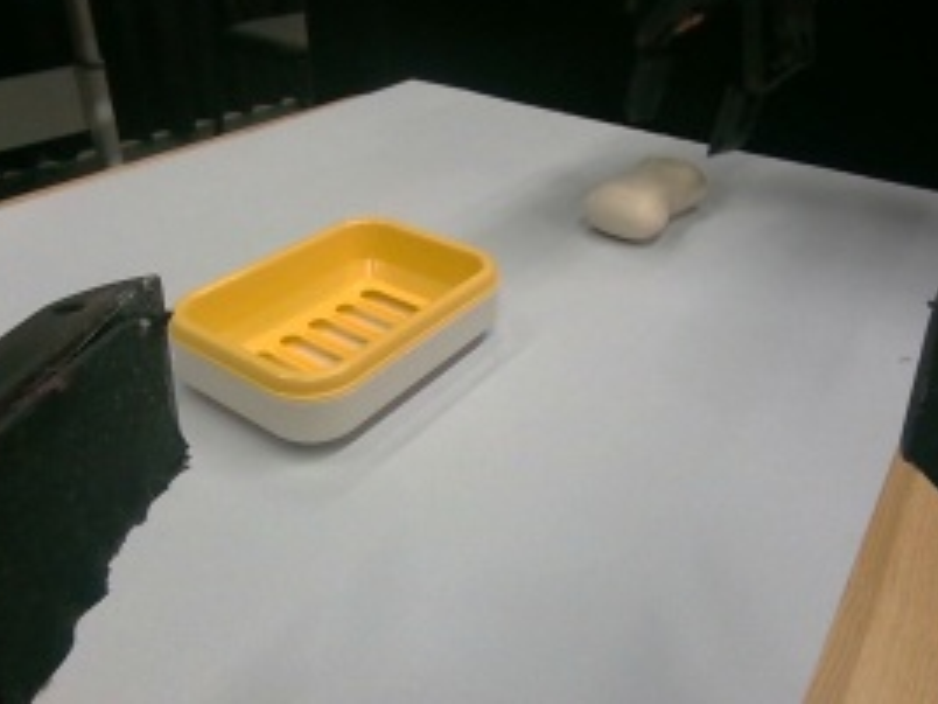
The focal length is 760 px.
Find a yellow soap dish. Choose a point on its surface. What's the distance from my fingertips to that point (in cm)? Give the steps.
Where the fingertips would meet: at (533, 334), depth ≈ 11.4 cm
Yellow soap dish: at (337, 323), depth ≈ 35.0 cm
Ahead = object depth - fingertip depth = 35.0 - 11.4 = 23.6 cm
Right of the fingertips ≈ -7.0 cm
Down from the fingertips ≈ 1.1 cm
Distance = √(ahead² + right² + down²) = √(23.6² + (-7.0)² + 1.1²) = 24.6 cm
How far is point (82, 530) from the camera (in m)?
0.074
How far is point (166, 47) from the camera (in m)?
2.205
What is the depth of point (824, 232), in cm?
47.5
